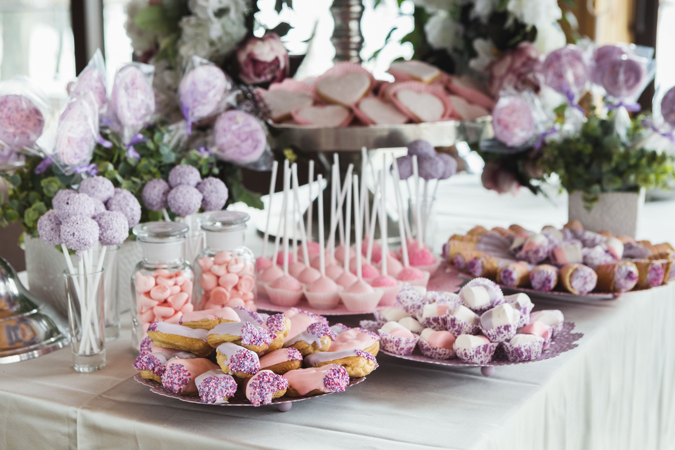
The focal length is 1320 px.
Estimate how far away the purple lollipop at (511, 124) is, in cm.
224.6
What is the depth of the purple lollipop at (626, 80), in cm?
222.1
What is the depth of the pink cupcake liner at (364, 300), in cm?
181.3
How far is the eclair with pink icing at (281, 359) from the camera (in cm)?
152.2
